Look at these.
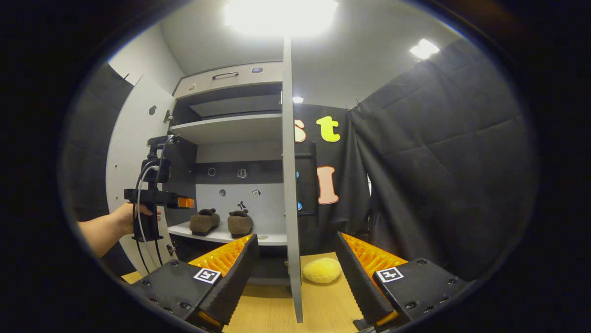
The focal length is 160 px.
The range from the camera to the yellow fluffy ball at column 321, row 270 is 54.8 centimeters.
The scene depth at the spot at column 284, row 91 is 21.8 centimeters.
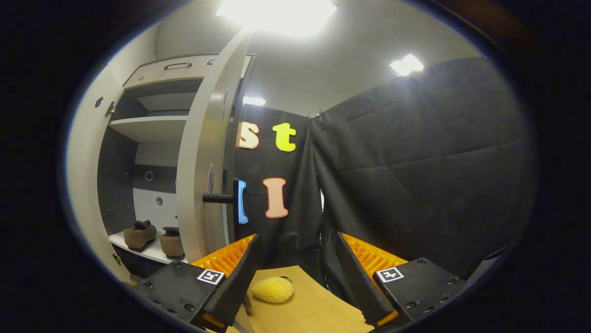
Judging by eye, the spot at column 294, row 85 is 128.9 centimeters from the camera.
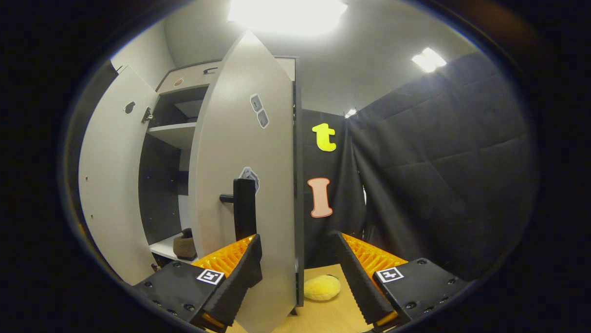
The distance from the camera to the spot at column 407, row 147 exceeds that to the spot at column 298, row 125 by 35.2 centimeters.
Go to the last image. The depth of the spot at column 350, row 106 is 135.5 centimeters.
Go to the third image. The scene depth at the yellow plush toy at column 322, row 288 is 45.9 centimeters.
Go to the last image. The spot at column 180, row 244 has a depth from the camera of 30.0 centimeters.
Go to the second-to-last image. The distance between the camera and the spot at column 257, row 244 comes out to 13.8 centimeters.
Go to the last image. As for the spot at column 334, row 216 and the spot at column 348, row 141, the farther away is the spot at column 348, row 141.
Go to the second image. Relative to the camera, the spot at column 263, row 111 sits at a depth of 123.0 centimeters.
